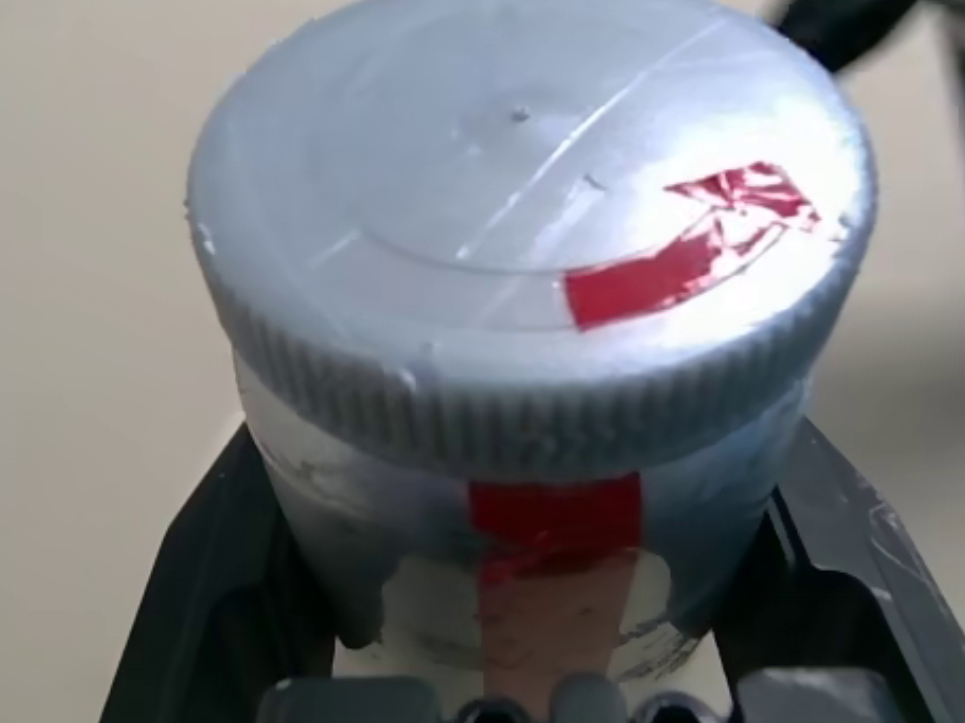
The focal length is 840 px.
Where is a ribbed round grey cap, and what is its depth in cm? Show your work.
Location: (531, 225)
Edge pixels: (191, 224), (870, 224)
Size in the image = 870 - 191 = 679 px
Real size: about 5.2 cm
Depth = focal length * real size / size in the image = 840 * 5.2 / 679 = 6.4 cm
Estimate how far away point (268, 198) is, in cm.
6.6
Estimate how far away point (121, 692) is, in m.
0.071
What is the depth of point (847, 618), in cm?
8.0
